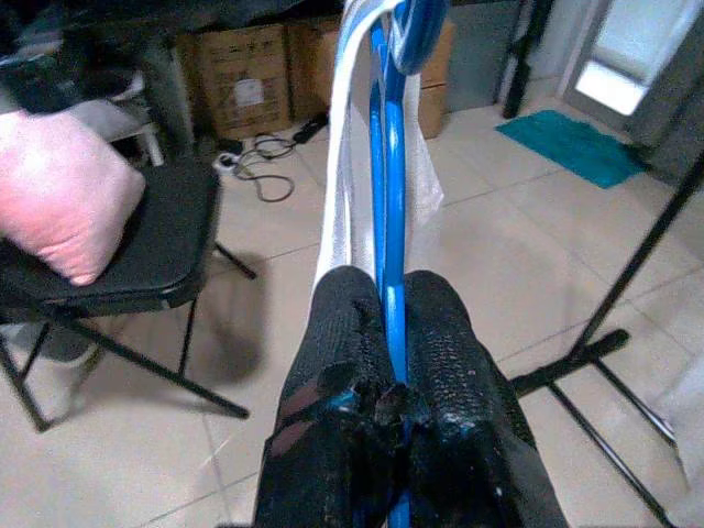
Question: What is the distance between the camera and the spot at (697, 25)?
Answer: ~124.9 cm

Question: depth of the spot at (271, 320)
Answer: ~112.2 cm

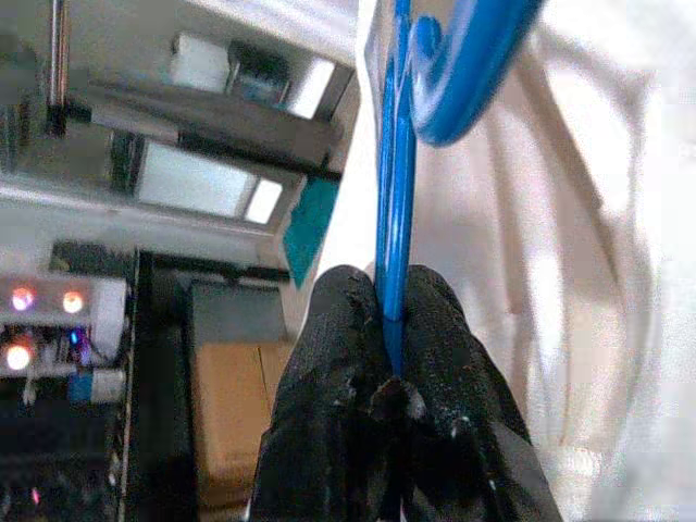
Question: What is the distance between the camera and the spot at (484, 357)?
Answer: ~6.8 cm

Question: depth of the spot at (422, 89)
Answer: ~6.6 cm

